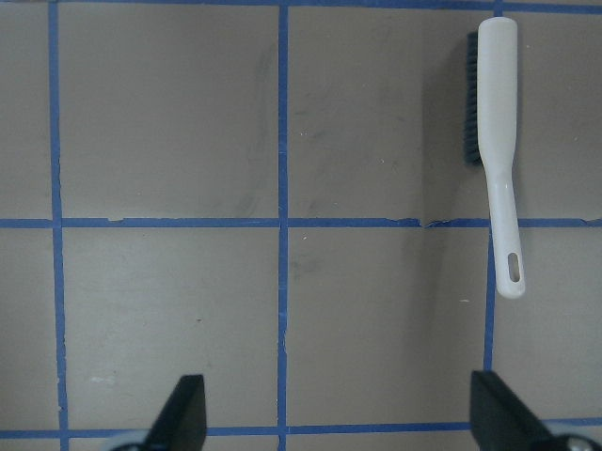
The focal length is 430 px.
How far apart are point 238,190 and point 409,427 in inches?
13.33

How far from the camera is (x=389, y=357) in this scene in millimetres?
500

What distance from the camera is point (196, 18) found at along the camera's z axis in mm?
462

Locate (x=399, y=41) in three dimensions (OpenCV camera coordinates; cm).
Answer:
(10.1, -19.8, 47.4)

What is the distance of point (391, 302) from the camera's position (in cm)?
49.6

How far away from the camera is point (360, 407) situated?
1.651 feet

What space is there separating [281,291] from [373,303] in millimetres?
106

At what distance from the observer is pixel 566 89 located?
1.597 ft

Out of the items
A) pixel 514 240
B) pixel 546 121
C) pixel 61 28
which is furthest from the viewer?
pixel 546 121

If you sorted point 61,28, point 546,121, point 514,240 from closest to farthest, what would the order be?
point 514,240, point 61,28, point 546,121

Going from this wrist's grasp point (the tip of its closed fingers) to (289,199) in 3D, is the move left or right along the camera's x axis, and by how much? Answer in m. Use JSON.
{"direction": "left", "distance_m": 0.030}

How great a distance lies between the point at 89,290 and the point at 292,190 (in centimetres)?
24.9

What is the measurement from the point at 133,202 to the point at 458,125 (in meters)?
0.369

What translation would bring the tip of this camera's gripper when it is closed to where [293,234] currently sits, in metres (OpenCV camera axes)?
(-0.025, -0.047, 0.325)

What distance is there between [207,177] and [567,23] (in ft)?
1.426

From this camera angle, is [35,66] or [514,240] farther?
[35,66]

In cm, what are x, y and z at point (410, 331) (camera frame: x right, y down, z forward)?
(11.9, 12.5, 49.9)

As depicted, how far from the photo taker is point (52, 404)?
486mm

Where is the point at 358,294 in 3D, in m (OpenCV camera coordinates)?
(0.059, 0.082, 0.494)

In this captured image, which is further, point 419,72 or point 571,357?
point 571,357

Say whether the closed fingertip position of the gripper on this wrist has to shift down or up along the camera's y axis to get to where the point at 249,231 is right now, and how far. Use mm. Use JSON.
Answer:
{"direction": "up", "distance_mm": 50}

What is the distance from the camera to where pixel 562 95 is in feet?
1.598

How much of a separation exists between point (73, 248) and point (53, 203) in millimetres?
53

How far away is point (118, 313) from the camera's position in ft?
1.580

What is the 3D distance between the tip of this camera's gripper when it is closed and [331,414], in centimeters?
37.9

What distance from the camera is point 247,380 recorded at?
49.4 centimetres
